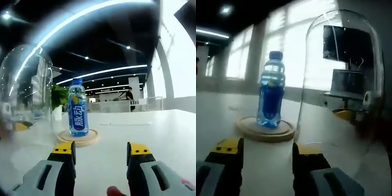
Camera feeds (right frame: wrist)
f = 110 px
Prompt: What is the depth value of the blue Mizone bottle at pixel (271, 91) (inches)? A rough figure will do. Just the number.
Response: 11

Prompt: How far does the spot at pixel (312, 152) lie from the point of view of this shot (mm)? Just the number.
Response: 94

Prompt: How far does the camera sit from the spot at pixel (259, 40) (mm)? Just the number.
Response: 2384

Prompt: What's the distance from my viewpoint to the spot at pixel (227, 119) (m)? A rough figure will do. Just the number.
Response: 0.31

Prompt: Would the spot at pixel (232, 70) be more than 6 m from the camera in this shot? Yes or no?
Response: No.

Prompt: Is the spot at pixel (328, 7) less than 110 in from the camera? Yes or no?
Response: Yes.

